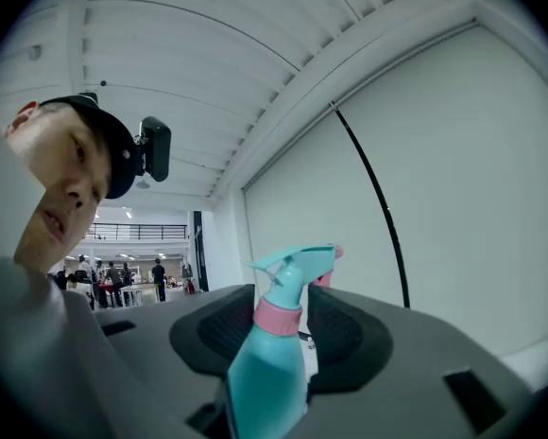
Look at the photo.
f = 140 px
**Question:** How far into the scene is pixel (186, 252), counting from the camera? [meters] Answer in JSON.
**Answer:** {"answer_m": 6.414}

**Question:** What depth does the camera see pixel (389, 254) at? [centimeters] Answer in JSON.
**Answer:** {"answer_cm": 75.6}

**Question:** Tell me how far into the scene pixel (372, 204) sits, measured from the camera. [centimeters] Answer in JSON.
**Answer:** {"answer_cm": 85.5}

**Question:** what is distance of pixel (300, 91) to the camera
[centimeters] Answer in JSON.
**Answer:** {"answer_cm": 103.8}

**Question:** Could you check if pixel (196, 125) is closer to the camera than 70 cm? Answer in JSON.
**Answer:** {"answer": false}

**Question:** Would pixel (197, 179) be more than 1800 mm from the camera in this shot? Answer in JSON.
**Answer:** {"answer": true}

